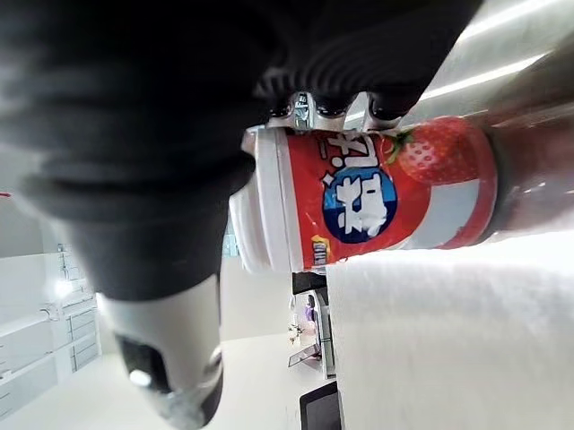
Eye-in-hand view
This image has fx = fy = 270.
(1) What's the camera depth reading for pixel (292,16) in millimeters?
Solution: 49
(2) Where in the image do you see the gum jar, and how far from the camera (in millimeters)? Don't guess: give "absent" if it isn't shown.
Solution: (368,194), 96 mm
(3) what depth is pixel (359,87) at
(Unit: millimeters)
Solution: 79
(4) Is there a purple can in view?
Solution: No
